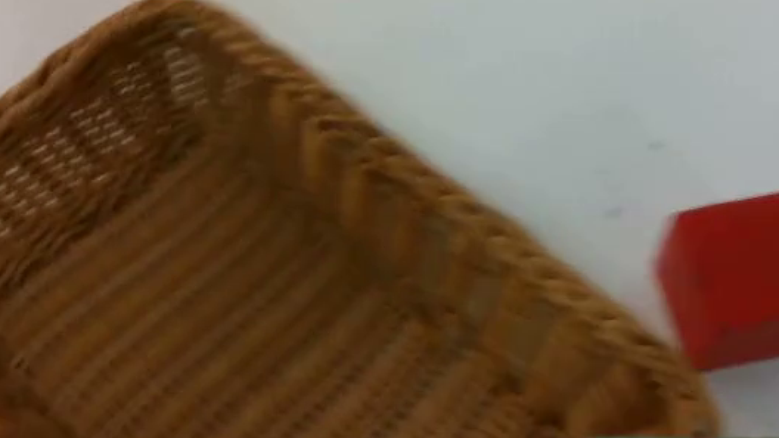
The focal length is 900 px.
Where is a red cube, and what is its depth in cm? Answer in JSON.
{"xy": [753, 292], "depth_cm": 32.3}
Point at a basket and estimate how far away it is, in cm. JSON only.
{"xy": [272, 373], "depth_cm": 36.2}
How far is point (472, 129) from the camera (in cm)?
41.7
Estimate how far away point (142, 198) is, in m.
0.398
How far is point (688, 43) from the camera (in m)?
0.433
